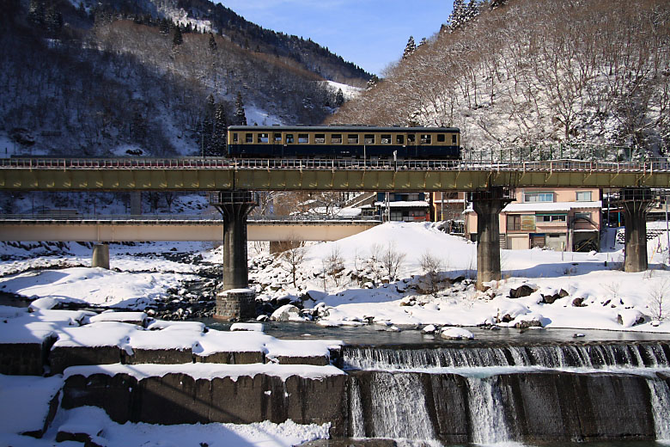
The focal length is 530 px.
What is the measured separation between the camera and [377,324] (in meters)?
37.2

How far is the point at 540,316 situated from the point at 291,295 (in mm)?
19740

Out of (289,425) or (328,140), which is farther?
(328,140)

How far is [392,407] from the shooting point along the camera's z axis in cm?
2334

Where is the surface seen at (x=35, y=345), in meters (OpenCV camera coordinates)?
(-13.07, 5.35, 23.28)

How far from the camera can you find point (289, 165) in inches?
1924

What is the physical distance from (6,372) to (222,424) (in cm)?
976

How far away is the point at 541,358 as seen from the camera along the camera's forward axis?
1054 inches

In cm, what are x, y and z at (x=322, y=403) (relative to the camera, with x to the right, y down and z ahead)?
(-54, 776, 2300)

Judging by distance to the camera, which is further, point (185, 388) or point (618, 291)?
point (618, 291)

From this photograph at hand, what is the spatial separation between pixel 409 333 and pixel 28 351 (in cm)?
2082

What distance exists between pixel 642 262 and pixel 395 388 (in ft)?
101

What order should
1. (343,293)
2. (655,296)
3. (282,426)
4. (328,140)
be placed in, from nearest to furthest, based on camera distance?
(282,426) < (655,296) < (343,293) < (328,140)

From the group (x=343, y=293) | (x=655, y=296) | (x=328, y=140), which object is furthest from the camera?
(x=328, y=140)

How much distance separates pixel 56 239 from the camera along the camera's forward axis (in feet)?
192

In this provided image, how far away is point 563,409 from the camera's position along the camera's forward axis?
2369 cm

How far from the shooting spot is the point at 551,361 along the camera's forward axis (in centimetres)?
2664

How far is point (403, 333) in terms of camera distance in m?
33.6

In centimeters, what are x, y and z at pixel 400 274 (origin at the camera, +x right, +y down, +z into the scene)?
(588, 457, 4772)

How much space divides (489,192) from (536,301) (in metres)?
9.78

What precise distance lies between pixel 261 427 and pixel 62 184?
28307 millimetres

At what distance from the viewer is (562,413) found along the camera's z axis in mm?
23641

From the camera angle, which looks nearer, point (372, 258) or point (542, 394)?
point (542, 394)
